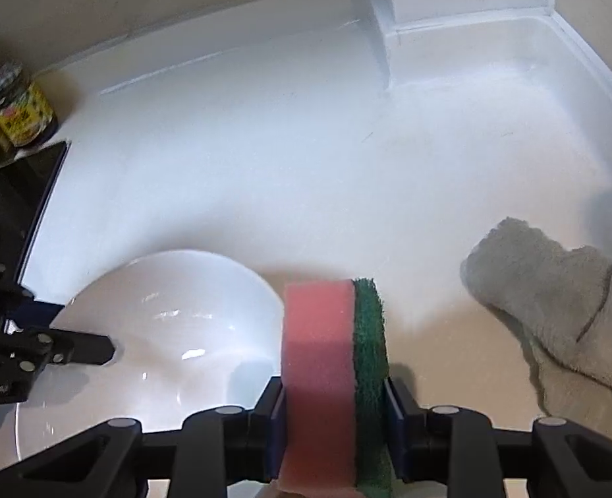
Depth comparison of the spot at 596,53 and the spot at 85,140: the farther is the spot at 85,140.
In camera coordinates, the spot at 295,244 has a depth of 34.2 cm.
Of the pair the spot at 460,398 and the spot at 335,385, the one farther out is the spot at 460,398.
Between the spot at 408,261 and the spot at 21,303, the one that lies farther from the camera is the spot at 408,261.
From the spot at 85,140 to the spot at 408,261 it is 39.9 cm.
